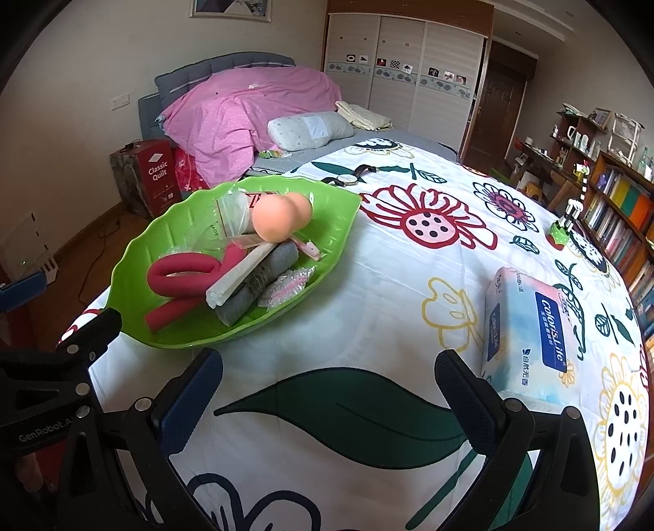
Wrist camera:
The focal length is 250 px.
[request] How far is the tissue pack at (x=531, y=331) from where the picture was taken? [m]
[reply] 0.136
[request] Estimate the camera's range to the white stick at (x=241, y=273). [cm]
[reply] 15.4
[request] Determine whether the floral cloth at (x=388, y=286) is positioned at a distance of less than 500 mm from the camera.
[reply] yes
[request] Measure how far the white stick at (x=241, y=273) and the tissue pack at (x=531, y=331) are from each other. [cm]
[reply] 20.9
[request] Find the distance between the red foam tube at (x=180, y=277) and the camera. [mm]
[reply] 156
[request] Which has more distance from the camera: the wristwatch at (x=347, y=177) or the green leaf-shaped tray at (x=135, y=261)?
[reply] wristwatch
